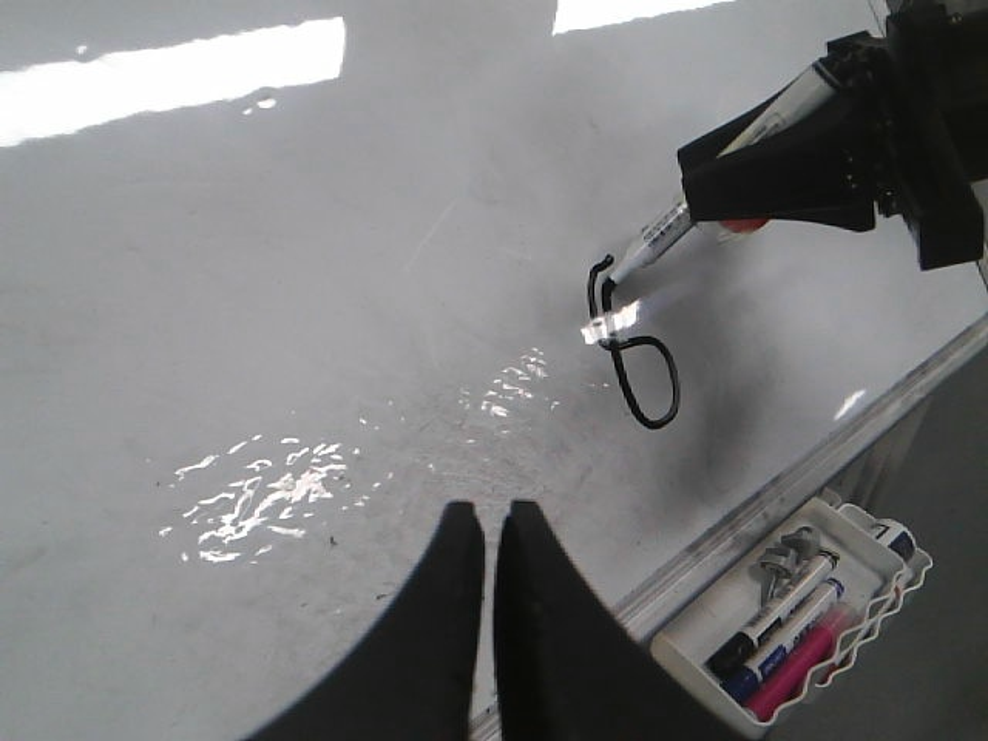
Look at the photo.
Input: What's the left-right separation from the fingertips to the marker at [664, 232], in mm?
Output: Estimate: 79 millimetres to the right.
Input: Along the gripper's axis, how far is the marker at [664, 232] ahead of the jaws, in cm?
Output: Estimated 23.7 centimetres.
